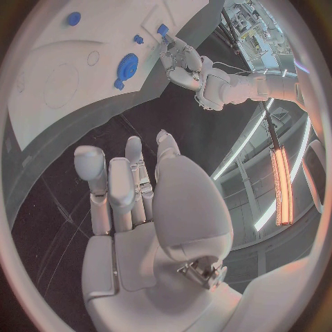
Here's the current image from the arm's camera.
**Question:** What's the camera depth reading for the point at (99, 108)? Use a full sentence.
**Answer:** The camera depth at the point at (99, 108) is 21.3 cm.

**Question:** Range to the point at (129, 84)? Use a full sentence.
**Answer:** Along the camera's viewing axis, the point at (129, 84) is 24.8 cm out.

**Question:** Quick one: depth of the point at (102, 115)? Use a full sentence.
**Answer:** The point at (102, 115) sits 24.4 cm from the camera.

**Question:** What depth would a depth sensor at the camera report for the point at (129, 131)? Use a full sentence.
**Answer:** From the viewpoint of this photo, the point at (129, 131) is 90.5 cm away.

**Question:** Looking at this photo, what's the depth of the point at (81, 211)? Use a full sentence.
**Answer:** The distance from the camera to the point at (81, 211) is 47.8 cm.

